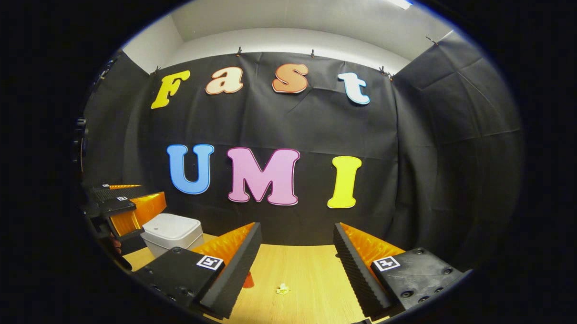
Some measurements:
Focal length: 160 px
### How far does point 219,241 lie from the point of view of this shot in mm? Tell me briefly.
It's roughly 100 mm from the lens.

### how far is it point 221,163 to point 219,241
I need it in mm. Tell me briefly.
They're about 712 mm apart.

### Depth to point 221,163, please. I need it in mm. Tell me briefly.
I'd say 744 mm.

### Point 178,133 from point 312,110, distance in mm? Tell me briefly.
I get 808 mm.

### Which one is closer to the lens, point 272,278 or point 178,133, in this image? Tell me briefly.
Point 272,278.

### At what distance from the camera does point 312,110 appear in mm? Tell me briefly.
Approximately 808 mm.

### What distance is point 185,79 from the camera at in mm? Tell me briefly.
Roughly 722 mm.

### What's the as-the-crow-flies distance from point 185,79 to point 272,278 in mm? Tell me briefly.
~1406 mm

